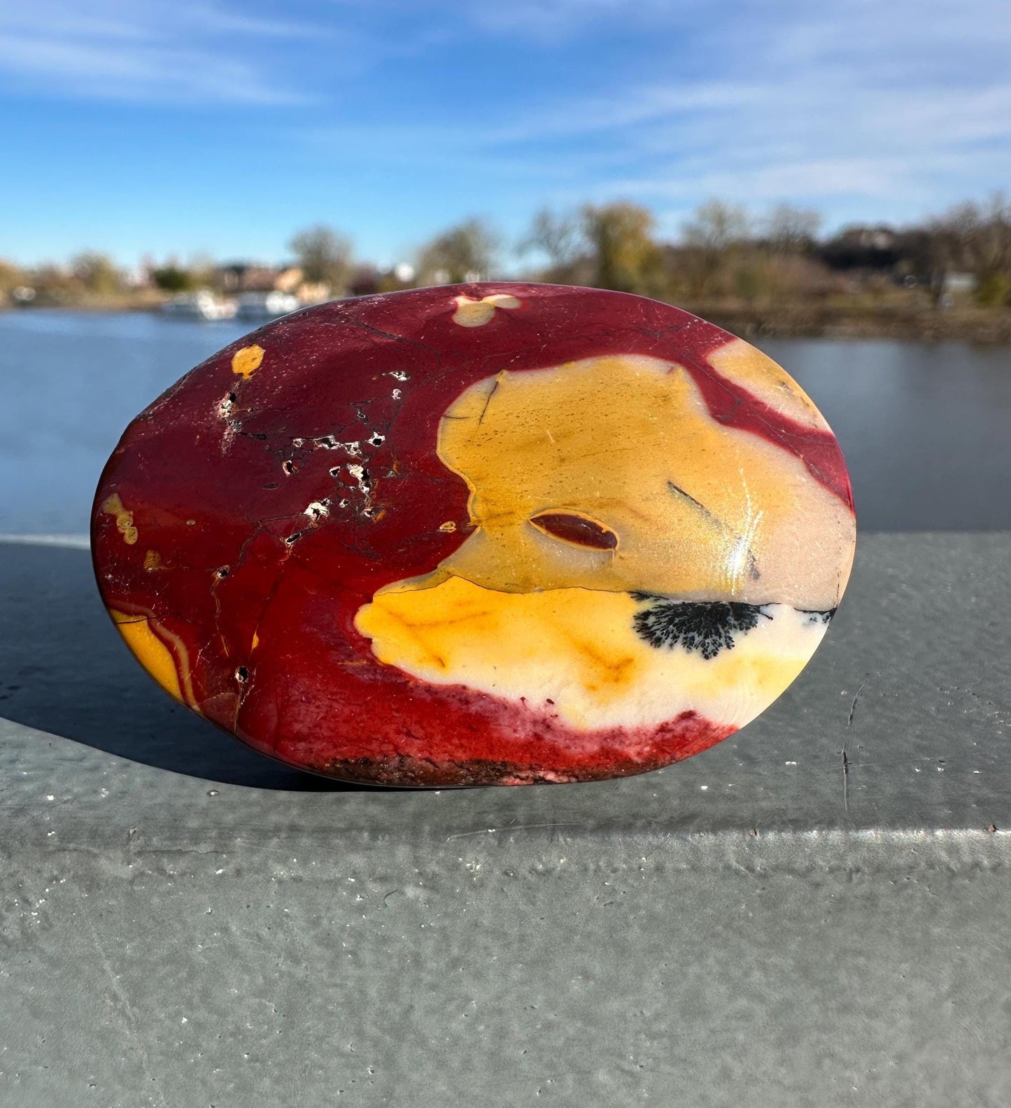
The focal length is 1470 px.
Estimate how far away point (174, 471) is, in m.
0.129
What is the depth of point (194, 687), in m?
0.129
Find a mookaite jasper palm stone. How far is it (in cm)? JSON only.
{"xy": [476, 538], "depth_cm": 12.3}
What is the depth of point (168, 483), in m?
0.128
